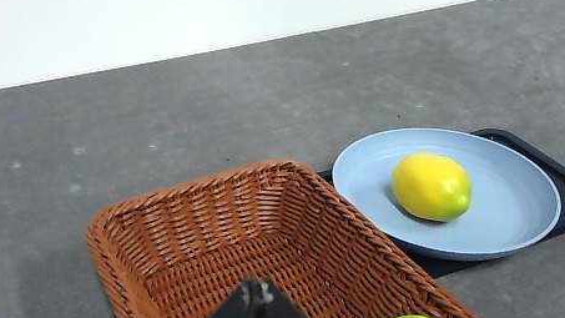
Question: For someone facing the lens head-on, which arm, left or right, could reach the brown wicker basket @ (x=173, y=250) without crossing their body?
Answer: Right.

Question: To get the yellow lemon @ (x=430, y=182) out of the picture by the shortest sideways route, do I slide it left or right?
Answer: Right.

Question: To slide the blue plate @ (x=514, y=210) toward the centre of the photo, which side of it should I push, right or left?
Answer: Right.

